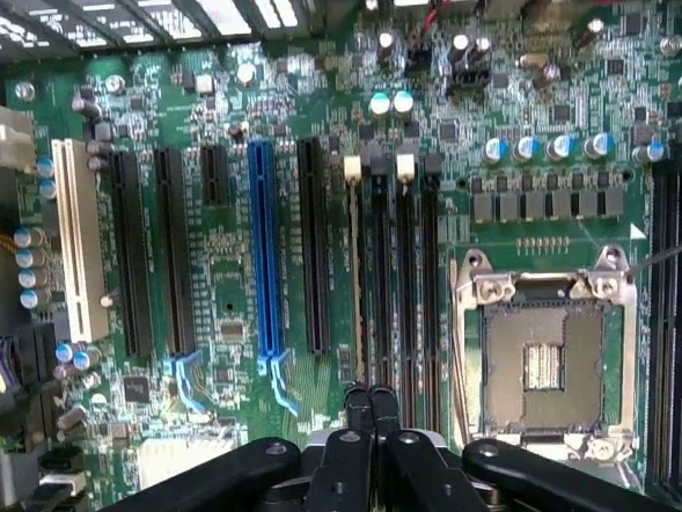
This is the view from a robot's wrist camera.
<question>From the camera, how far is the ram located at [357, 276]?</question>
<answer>18.6 cm</answer>
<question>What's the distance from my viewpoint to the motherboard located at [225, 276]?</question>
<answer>20.1 cm</answer>
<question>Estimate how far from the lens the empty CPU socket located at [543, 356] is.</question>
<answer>19.4 cm</answer>
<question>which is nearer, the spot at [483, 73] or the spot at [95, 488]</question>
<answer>the spot at [483, 73]</answer>
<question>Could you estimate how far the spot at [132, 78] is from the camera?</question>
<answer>19.7 cm</answer>
